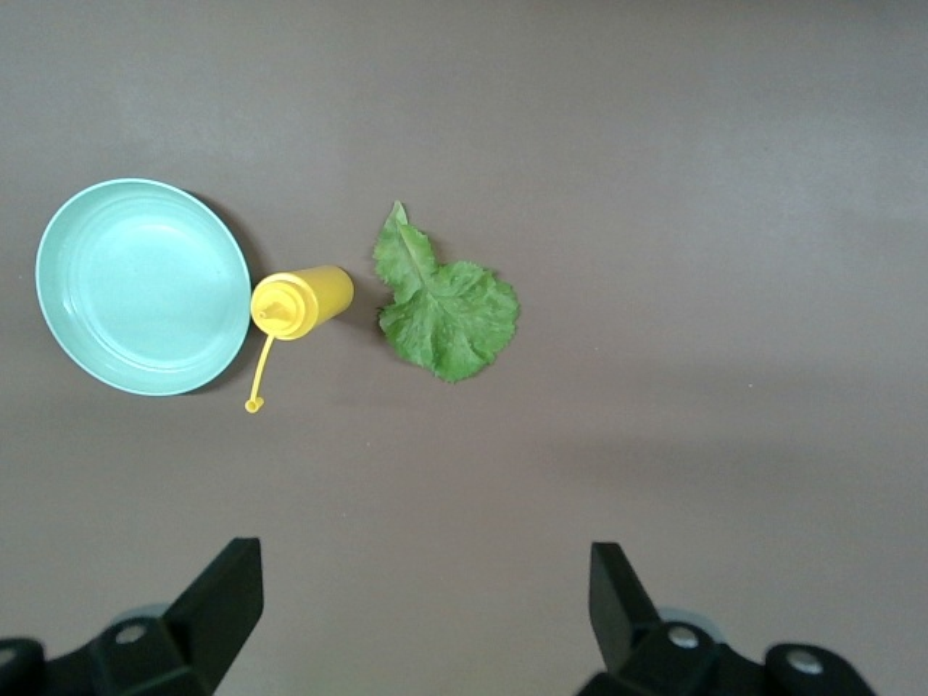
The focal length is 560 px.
1. Along the viewing direction, how far away is the ruffled green lettuce leaf at (441, 309)?
I'd estimate 0.524 metres.
2. Hey, is the hand aimed at the ruffled green lettuce leaf at (441, 309) to within about 0.03 metres?
No
